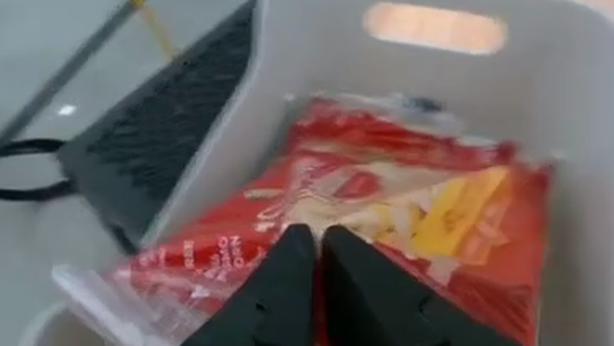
Depth comparison between the bin located at (456, 7) and pixel (245, 20): which is farther?
pixel (245, 20)
Find the distance between pixel (41, 4) and the camera. Give it in meters. Roughly is fine.
1.85
Which one is deeper in the image, pixel (124, 41) or pixel (464, 111)?
pixel (124, 41)
Based on this photo, what's the distance between the bin located at (456, 7) and pixel (245, 20)? Give it in meters. Roughly is fine.
0.54
distance camera pixel (147, 341)
Give it in meters. Roughly is fine.
0.11
Distance of pixel (395, 296) from the lens? Give it in meters. Roughly is fine.
0.08
Can you tell how far pixel (244, 297) is from the camera? Give it in meters. Roughly is fine.
0.07
In three-dimensional space, how far apart are pixel (464, 111) and pixel (147, 341)? Give it in meters. Roughly is fine.
0.17
